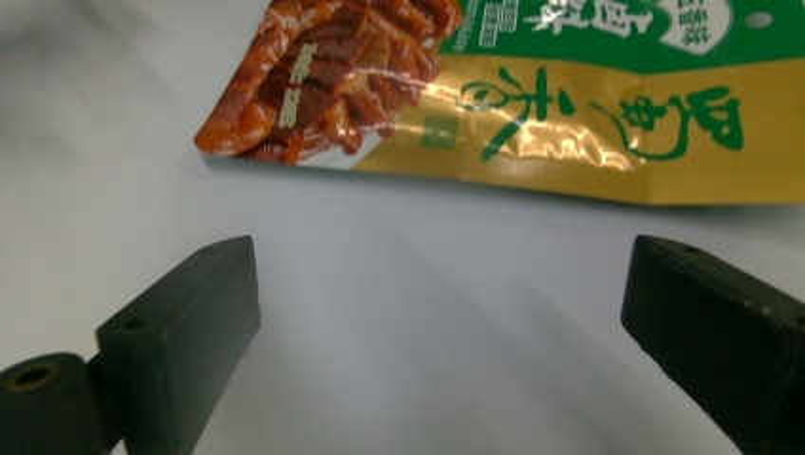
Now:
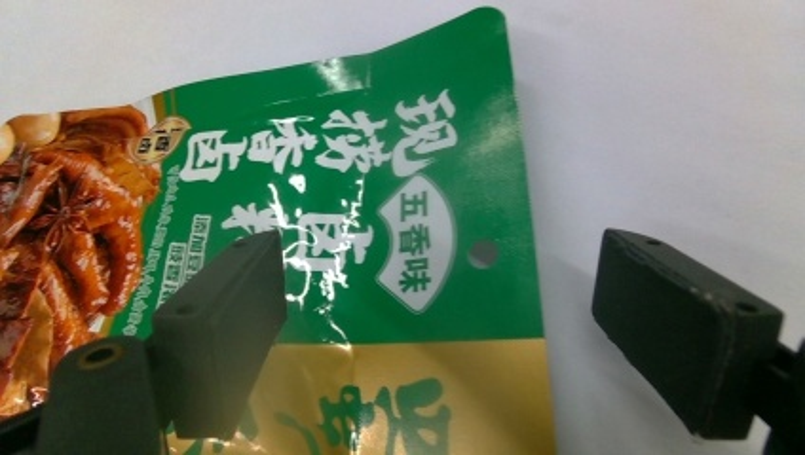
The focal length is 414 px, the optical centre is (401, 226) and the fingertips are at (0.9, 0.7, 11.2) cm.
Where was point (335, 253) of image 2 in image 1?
[623, 23]
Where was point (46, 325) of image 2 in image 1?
[382, 40]
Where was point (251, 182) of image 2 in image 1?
out of view
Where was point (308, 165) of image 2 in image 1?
out of view
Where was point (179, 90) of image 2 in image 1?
out of view
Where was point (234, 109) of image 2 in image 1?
out of view
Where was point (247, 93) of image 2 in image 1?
out of view
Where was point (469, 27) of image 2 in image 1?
out of view
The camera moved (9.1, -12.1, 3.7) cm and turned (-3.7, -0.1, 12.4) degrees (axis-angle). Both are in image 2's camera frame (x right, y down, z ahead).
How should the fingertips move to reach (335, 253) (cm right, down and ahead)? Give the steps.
Match in image 1: (623, 23)
Lens distortion: small
Corrected for the turn = (623, 23) rotated by (3.7, 0.1, -12.4) degrees = (579, -57)
Parallax in y = -57 - 253 = -310 px
Pixels from centre = -57 - 226 = -283 px
Depth = (focal length * move down - pixels from centre * move ahead) / parallax = (414 * (-12.1) - (-283) * 3.7) / (-310) = (-5009.4 - (-1047.1)) / (-310) = -3962.3 / (-310) = 12.8 cm
Right of the camera = (x - centre x) * depth / focal length = (335 - 401) * 12.8 / 414 = -2.0 cm
Down from the camera = (y - centre y) * depth / focal length = (253 - 226) * 12.8 / 414 = 0.8 cm
Offset = (right, down, depth) - fingertips = (-2.0, 0.8, 12.8) - (0.9, 0.7, 11.2) = (-2.9, 0.1, 1.6) cm
If I closed now, would that point be between the fingertips? maybe
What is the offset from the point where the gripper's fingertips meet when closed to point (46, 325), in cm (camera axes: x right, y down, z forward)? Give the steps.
Match in image 1: (382, 40)
Lens distortion: small
Corrected for the turn = (382, 40) rotated by (3.7, 0.1, -12.4) degrees = (338, 16)
Parallax in y = 16 - 325 = -309 px
Pixels from centre = 16 - 226 = -210 px
Depth = (focal length * move down - pixels from centre * move ahead) / parallax = (414 * (-12.1) - (-210) * 3.7) / (-309) = (-5009.4 - (-777)) / (-309) = -4232.4 / (-309) = 13.7 cm
Right of the camera ≈ -11.9 cm
Down from the camera ≈ 3.3 cm
Offset = (right, down, depth) - fingertips = (-11.9, 3.3, 13.7) - (0.9, 0.7, 11.2) = (-12.8, 2.6, 2.5) cm
If I closed now, would that point be between the fingertips? no
